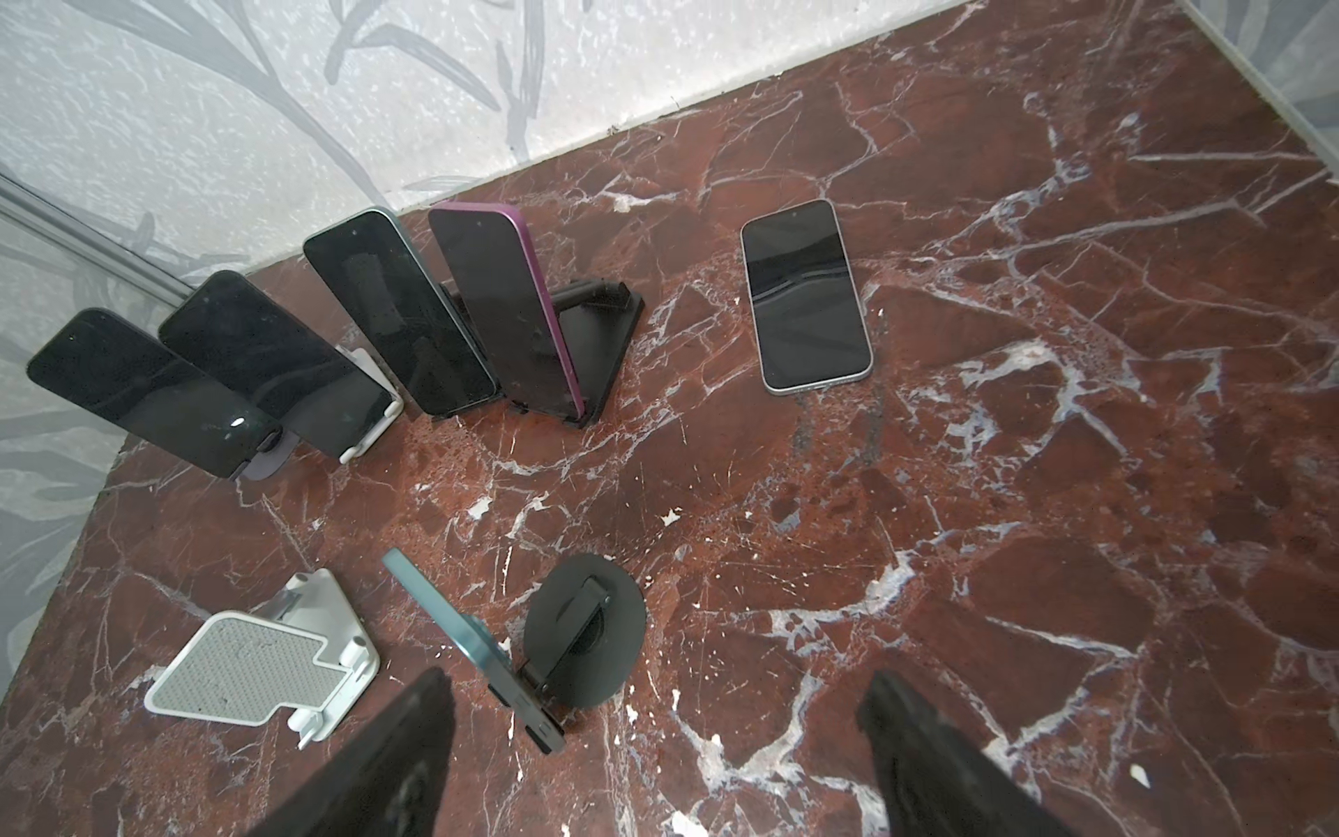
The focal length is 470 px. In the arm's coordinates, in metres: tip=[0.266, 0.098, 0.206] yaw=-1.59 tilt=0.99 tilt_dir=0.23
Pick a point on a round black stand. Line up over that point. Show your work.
Round black stand: at (588, 660)
Going straight down, the gripper lands at: (772, 683)
Error right in the picture ≈ -0.112 m
Error up in the picture ≈ 0.013 m
Picture right, in the arm's axes = (cos(yaw), sin(yaw)) = (cos(-1.59), sin(-1.59)) = (-0.019, -1.000)
Picture up, in the arm's axes = (-sin(yaw), cos(yaw)) = (1.000, -0.019)
Move = error right × picture right + error up × picture up = -0.112 × (-0.019, -1.000) + 0.013 × (1.000, -0.019) = (0.015, 0.112) m
Goal = tip + move = (0.266, 0.098) + (0.015, 0.112) = (0.281, 0.210) m
Distance to move = √(0.015² + 0.112²) = 0.113 m
Already lined up (within 0.02 m)? 0.113 ≥ 0.02, so no
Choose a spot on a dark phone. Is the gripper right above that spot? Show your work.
Dark phone: at (230, 329)
Going straight down, the gripper lands at: (772, 683)
Error right in the picture ≈ -0.359 m
Error up in the picture ≈ 0.227 m
Picture right, in the arm's axes = (cos(yaw), sin(yaw)) = (cos(-1.59), sin(-1.59)) = (-0.019, -1.000)
Picture up, in the arm's axes = (-sin(yaw), cos(yaw)) = (1.000, -0.019)
Move = error right × picture right + error up × picture up = -0.359 × (-0.019, -1.000) + 0.227 × (1.000, -0.019) = (0.234, 0.355) m
Goal = tip + move = (0.266, 0.098) + (0.234, 0.355) = (0.500, 0.453) m
Distance to move = √(0.234² + 0.355²) = 0.425 m
Lined up (within 0.02 m)? 0.425 ≥ 0.02, so no
